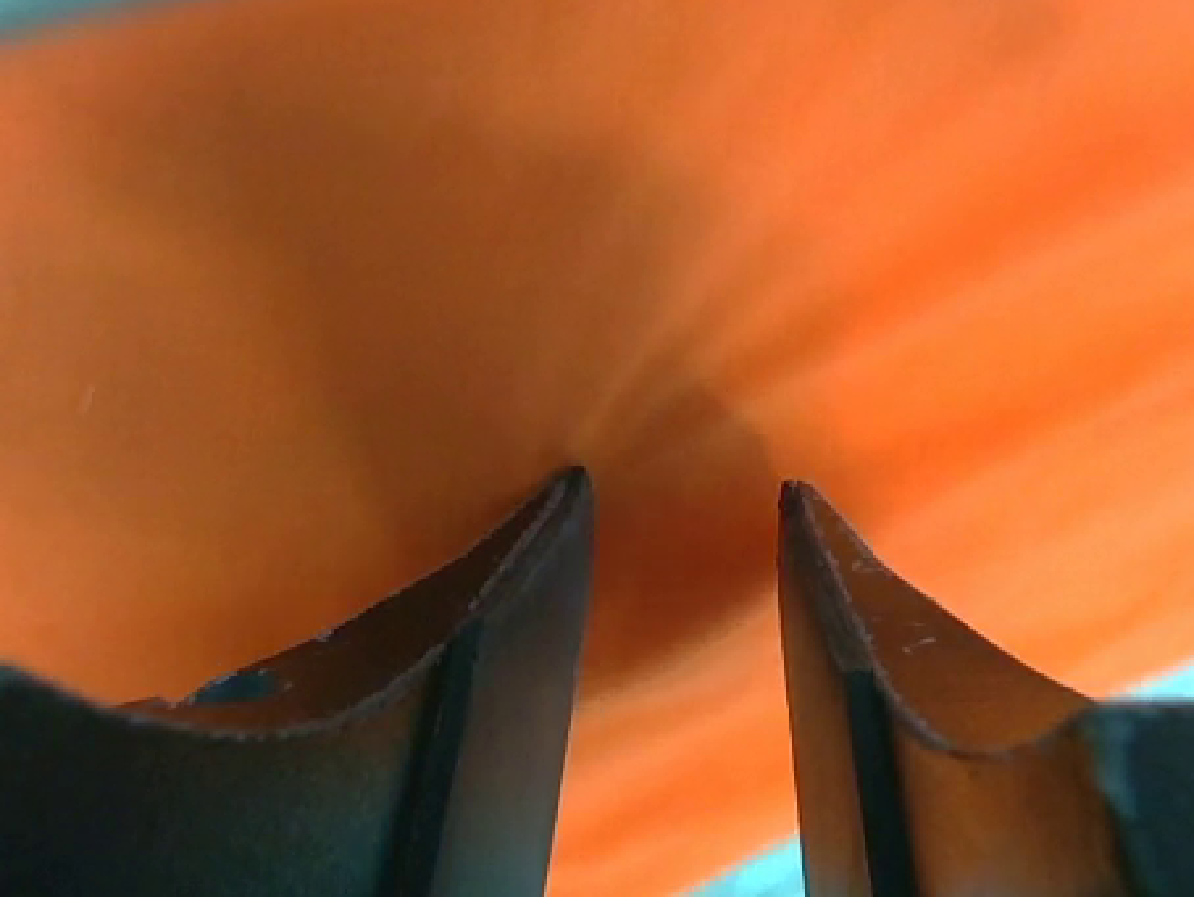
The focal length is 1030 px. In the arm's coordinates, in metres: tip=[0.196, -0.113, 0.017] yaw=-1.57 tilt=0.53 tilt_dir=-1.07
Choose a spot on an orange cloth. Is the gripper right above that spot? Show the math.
Orange cloth: pixel (1050, 161)
Where the gripper would land: (668, 481)
Gap right in the picture ≈ 0.062 m
Gap up in the picture ≈ 0.039 m
Picture right, in the arm's axes = (cos(yaw), sin(yaw)) = (cos(-1.57), sin(-1.57)) = (0.001, -1.000)
Picture up, in the arm's axes = (-sin(yaw), cos(yaw)) = (1.000, 0.001)
Move = gap right × picture right + gap up × picture up = 0.062 × (0.001, -1.000) + 0.039 × (1.000, 0.001) = (0.039, -0.062) m
New position = tip + move = (0.196, -0.113) + (0.039, -0.062) = (0.235, -0.175) m
Distance to move = √(0.039² + (-0.062)²) = 0.073 m
Lined up (within 0.02 m)? 0.073 ≥ 0.02, so no
